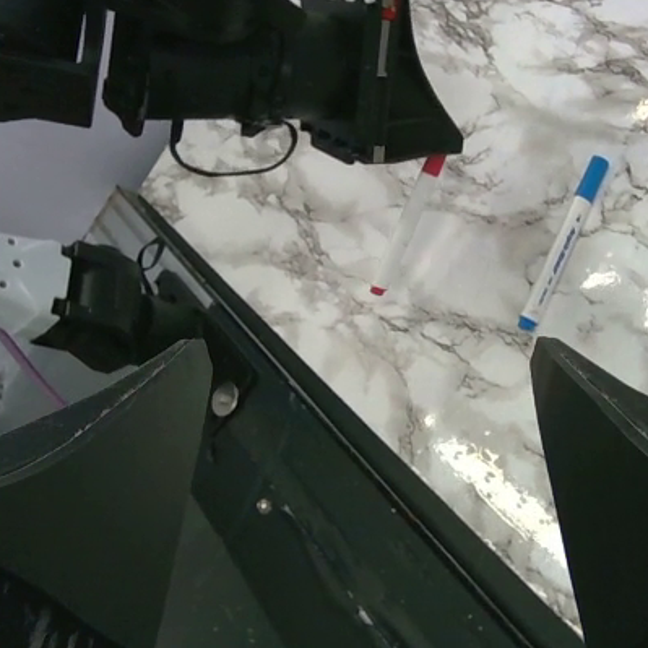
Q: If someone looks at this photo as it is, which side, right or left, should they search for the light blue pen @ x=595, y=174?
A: right
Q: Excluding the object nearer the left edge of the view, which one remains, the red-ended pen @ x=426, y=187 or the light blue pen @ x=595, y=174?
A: the light blue pen
